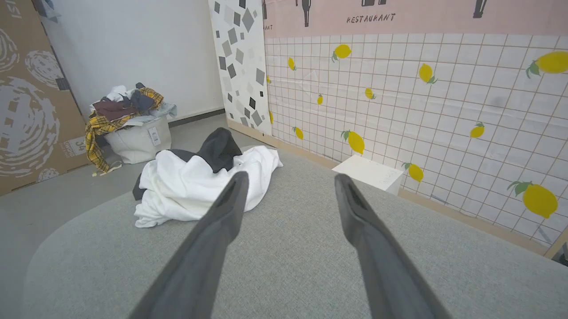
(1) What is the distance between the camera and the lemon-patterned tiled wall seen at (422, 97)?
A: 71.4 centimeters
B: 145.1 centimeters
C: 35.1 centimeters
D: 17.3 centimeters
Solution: A
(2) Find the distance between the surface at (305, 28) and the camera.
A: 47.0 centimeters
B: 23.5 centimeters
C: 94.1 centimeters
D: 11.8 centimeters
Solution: C
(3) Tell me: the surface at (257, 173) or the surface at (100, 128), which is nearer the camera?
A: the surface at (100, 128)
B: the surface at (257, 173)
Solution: B
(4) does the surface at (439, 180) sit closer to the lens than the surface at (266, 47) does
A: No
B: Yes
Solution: B
